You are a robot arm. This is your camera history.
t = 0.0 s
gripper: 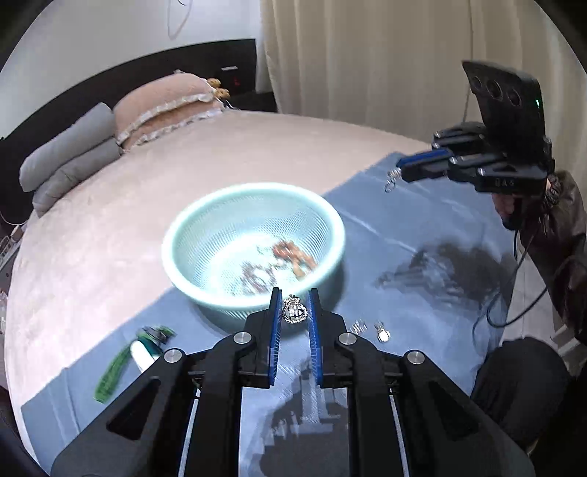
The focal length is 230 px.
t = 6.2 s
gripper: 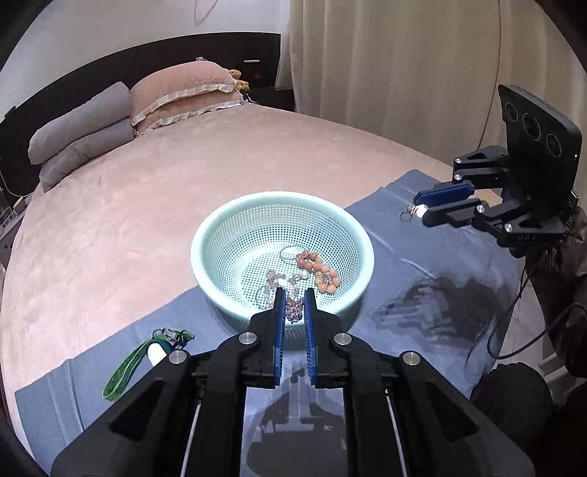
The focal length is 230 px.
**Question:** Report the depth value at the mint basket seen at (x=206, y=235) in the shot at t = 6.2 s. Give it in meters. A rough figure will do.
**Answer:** Approximately 0.25 m

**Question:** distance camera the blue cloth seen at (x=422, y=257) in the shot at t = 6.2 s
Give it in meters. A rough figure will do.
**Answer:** Approximately 0.34 m

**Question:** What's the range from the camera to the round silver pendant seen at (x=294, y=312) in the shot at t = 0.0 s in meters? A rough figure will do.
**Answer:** Approximately 0.12 m

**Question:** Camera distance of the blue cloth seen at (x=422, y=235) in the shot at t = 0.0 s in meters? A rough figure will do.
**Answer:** Approximately 0.33 m

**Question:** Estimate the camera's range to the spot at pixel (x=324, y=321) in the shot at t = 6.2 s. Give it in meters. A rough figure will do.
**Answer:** Approximately 0.09 m

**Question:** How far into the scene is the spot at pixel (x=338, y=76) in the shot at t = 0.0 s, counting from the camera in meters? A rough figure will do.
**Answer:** Approximately 1.09 m

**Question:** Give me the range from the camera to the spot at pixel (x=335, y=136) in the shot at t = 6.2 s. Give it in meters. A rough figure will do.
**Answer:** Approximately 0.73 m

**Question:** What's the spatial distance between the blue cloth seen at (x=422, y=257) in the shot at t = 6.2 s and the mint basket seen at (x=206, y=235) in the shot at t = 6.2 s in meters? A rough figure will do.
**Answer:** Approximately 0.34 m

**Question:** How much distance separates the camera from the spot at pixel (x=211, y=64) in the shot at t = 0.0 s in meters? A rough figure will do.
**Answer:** Approximately 1.26 m

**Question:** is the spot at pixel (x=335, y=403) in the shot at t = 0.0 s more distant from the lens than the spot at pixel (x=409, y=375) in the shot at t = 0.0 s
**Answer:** Yes

